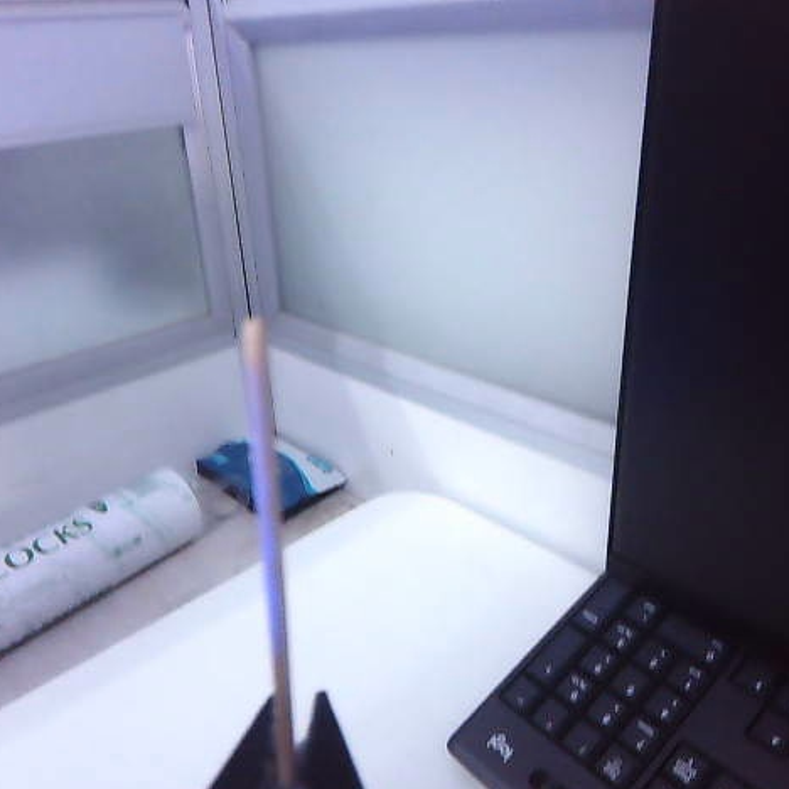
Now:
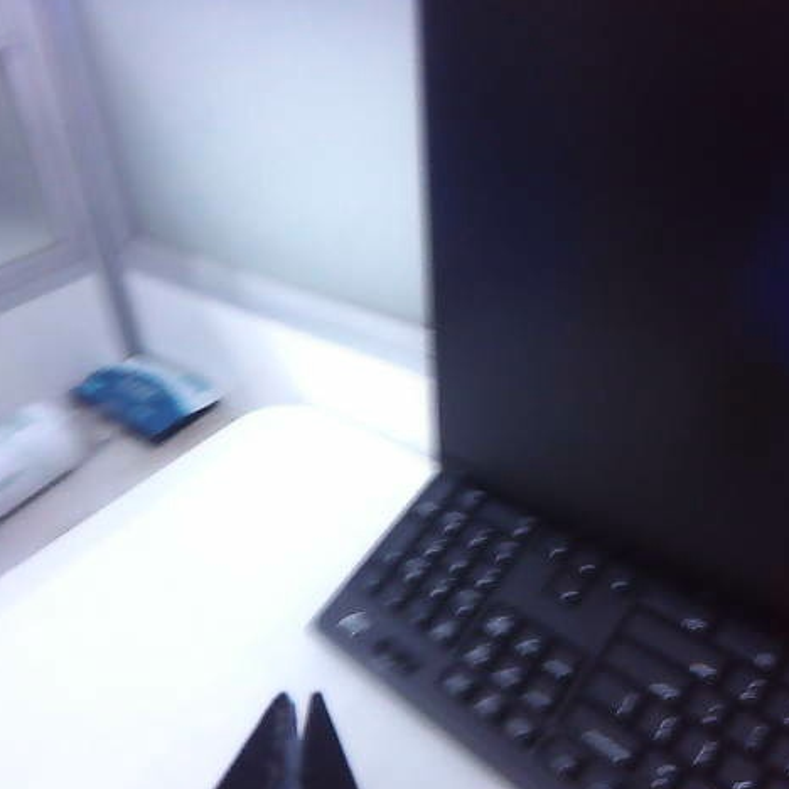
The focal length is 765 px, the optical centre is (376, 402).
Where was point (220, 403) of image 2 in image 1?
[345, 486]
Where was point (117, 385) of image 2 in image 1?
[242, 460]
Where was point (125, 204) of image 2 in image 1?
[273, 281]
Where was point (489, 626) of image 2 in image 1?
[676, 769]
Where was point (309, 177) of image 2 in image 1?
[471, 253]
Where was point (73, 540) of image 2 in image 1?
[190, 613]
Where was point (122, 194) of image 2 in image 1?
[271, 271]
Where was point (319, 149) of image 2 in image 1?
[486, 224]
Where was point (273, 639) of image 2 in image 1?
[405, 754]
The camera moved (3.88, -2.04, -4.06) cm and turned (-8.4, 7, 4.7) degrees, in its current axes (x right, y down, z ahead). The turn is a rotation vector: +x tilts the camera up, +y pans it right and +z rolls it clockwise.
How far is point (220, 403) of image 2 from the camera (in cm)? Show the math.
Match in image 1: (345, 486)
Lens distortion: small
Without the rotation = (345, 486) rotated by (8.4, -7, -4.7) degrees = (253, 380)
Disparity in x = 253 − 220 = 33 px
Pixels from centre = 253 − 376 = -123 px
Depth = (focal length × move right − pixels from centre × move ahead) / disparity = (765 × 3.88 − (-123) × (-4.06)) / 33 = (2968.2 − 499.38) / 33 = 2468.82 / 33 = 74.8 cm
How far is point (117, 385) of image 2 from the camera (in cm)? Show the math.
Match in image 1: (242, 460)
Lens distortion: small
Without the rotation = (242, 460) rotated by (8.4, -7, -4.7) degrees = (144, 363)
Disparity in x = 144 − 117 = 27 px
Pixels from centre = 144 − 376 = -232 px
Depth = (focal length × move right − pixels from centre × move ahead) / disparity = (765 × 3.88 − (-232) × (-4.06)) / 27 = (2968.2 − 941.92) / 27 = 2026.28 / 27 = 75.0 cm
